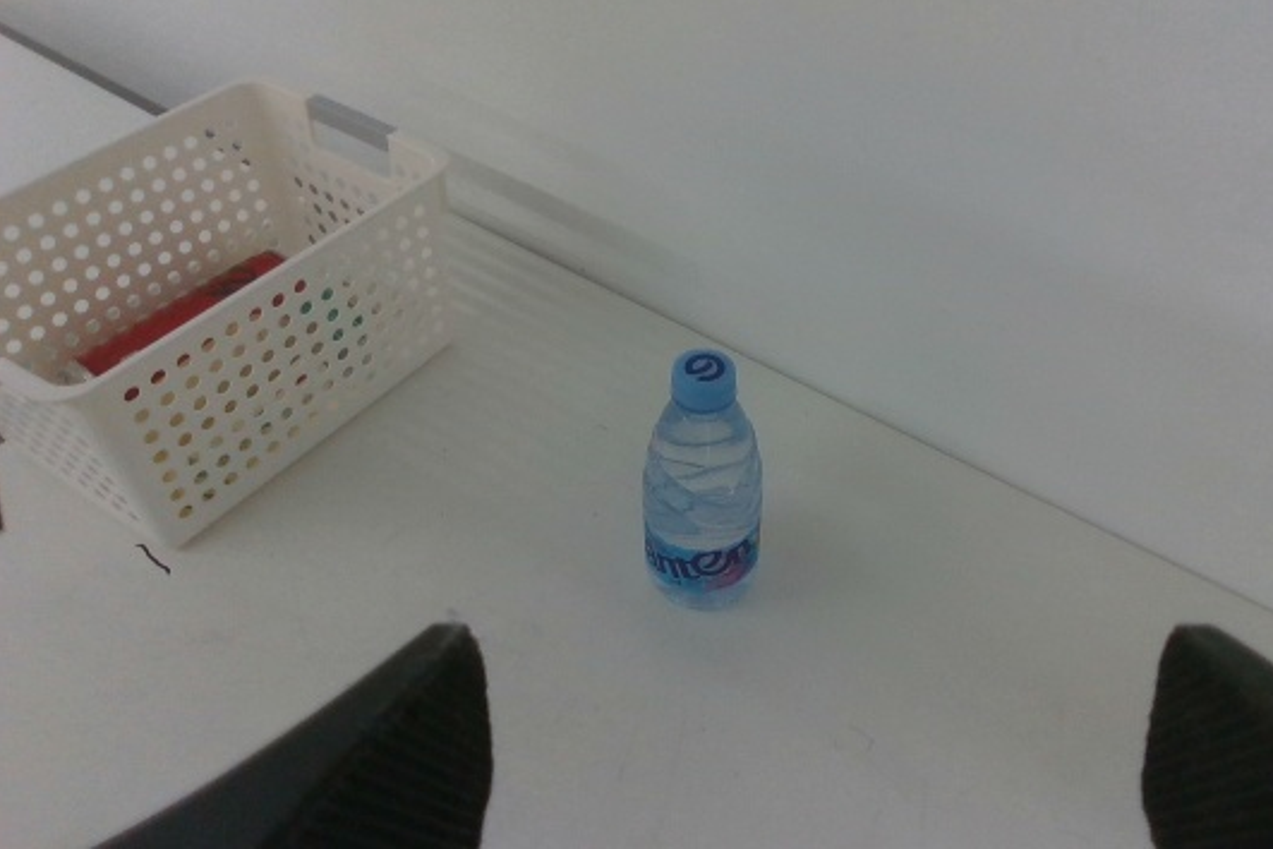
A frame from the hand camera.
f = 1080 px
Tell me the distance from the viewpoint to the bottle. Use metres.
I'd say 0.543 m.
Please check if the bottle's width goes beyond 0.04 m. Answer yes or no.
Yes
